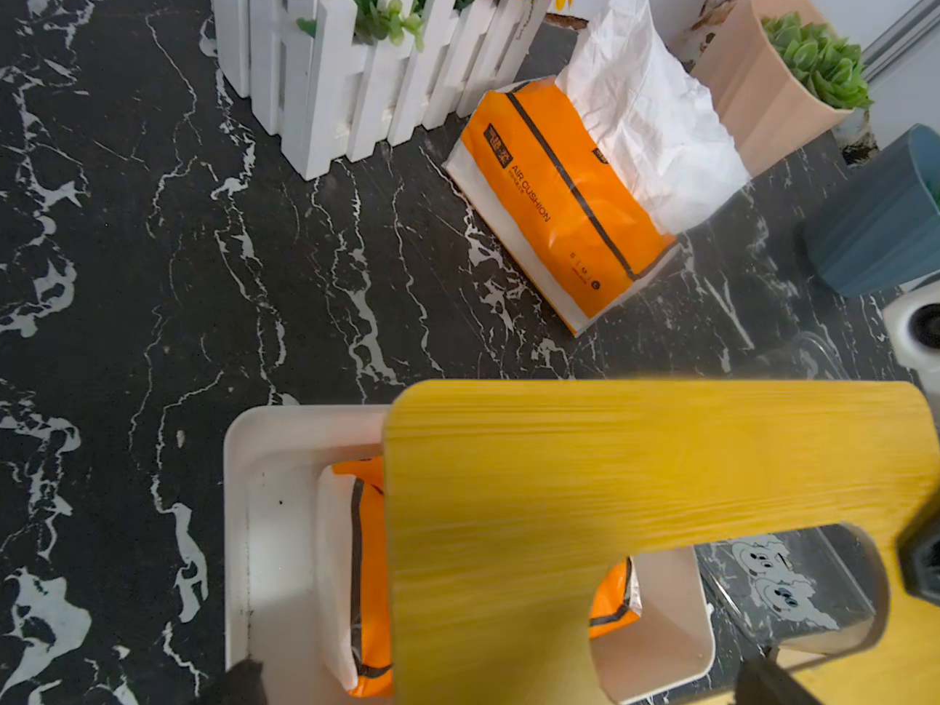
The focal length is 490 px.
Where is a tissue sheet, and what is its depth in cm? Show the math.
Position in the image: (647, 112)
Endpoints: (596, 143), (697, 81)
Apparent size = sqrt((697 - 596)^2 + (143 - 81)^2) = 119 px
Real size: about 7.8 cm
Depth = focal length * real size / apparent size = 490 * 7.8 / 119 = 32.1 cm
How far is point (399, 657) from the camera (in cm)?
10.3
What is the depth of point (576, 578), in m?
0.119
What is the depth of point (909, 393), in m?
0.183
